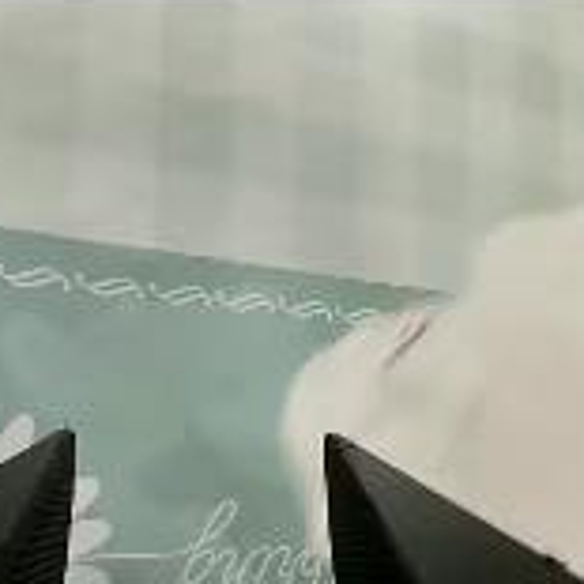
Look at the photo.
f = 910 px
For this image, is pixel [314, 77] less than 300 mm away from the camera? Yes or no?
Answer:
No
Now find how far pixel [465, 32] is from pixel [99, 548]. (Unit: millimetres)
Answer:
~352 mm
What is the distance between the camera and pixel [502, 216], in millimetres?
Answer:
~532 mm
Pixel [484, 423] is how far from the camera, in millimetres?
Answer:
~503 mm
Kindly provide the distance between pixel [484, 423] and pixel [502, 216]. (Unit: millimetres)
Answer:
~120 mm
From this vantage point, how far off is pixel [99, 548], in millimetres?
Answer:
~368 mm
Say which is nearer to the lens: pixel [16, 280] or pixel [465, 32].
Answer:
Pixel [16, 280]
